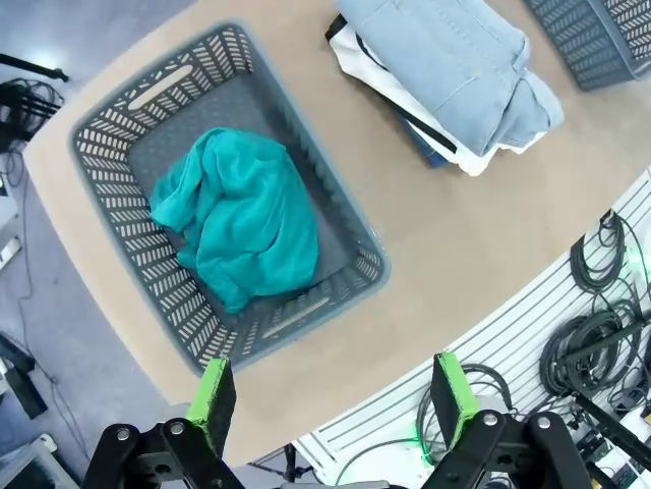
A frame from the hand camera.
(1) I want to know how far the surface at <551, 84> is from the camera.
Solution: 450 mm.
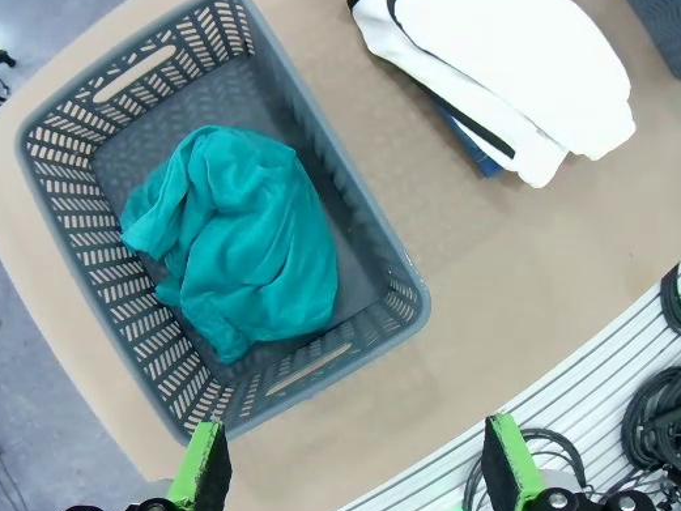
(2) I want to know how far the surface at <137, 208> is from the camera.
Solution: 416 mm.
